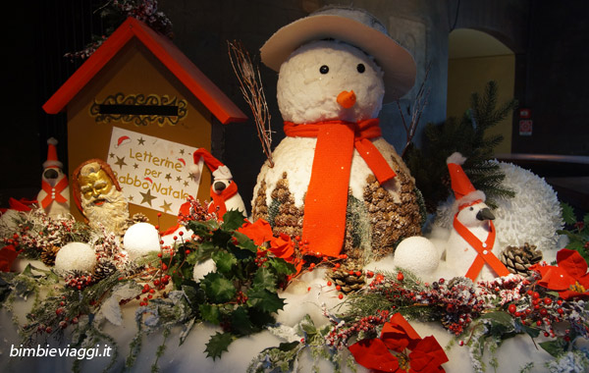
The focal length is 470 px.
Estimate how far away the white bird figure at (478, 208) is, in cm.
119.6
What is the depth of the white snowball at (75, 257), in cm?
121.8
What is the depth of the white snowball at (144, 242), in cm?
131.5
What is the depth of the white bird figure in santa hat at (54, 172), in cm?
161.6
